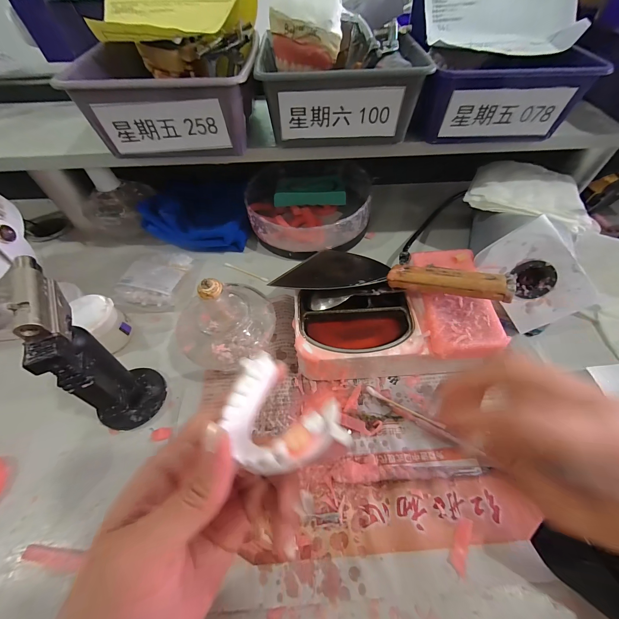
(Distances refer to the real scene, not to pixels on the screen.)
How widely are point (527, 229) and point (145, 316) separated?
42.6 centimetres

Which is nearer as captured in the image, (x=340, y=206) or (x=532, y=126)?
(x=532, y=126)

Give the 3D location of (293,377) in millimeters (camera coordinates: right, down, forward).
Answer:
(-17, 71, 287)

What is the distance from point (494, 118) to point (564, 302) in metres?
0.20

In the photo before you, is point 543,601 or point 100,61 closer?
point 543,601

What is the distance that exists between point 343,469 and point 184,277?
290 millimetres

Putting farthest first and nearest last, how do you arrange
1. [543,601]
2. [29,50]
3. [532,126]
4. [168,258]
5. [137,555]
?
[29,50], [168,258], [532,126], [543,601], [137,555]

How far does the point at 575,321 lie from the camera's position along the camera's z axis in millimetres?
331

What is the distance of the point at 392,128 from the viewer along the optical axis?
276mm

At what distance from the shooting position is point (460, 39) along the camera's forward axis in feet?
0.91

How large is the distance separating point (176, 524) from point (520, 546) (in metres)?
0.25

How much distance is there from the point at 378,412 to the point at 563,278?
0.23m

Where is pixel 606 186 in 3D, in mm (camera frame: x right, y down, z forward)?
(535, -223, 497)

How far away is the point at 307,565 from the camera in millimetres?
207

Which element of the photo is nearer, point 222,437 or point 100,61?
point 222,437

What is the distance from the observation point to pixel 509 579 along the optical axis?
20.1cm

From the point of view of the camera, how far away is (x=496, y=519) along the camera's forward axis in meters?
0.22

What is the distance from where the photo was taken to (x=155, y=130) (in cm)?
26.4

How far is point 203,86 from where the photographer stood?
23.5 cm

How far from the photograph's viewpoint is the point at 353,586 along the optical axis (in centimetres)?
20.0

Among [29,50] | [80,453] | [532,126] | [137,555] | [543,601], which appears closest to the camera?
[137,555]

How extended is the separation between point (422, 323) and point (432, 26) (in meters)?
0.30

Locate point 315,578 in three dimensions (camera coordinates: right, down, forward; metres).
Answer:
(0.004, 0.199, 0.203)
